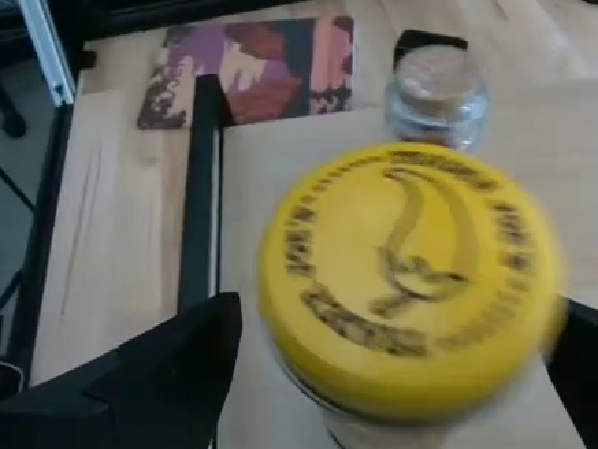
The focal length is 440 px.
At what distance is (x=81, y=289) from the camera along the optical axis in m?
0.376

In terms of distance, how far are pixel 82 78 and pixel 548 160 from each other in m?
0.504

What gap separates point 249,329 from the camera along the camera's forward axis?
33.4 centimetres

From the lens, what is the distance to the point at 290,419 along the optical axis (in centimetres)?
29.4

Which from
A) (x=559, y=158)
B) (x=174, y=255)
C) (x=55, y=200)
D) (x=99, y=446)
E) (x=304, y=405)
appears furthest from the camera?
(x=55, y=200)

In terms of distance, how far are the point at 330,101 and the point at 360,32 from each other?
12.1 centimetres

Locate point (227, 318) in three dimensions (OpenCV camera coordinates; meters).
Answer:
(-0.015, 0.020, 0.098)

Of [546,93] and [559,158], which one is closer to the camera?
[559,158]

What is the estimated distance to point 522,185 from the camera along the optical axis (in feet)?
0.646

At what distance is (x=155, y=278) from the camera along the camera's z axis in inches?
14.61

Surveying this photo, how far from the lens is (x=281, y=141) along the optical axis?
1.421ft

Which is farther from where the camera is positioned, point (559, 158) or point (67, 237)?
point (67, 237)

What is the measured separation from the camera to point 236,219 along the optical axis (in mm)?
391

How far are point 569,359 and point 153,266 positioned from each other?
0.341m

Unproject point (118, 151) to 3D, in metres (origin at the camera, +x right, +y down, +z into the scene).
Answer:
(-0.175, -0.071, 0.457)

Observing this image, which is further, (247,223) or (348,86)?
(348,86)

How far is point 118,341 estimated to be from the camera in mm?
345

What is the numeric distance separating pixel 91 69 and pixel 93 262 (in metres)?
0.265

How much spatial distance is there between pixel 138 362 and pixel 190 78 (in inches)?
18.43

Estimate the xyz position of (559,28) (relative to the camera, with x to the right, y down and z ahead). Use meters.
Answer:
(0.289, -0.220, 0.466)

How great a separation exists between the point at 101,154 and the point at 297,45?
0.234 m

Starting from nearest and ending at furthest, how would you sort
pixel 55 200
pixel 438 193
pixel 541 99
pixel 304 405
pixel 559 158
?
pixel 438 193 < pixel 559 158 < pixel 541 99 < pixel 304 405 < pixel 55 200

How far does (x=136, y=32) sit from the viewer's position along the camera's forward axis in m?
0.562
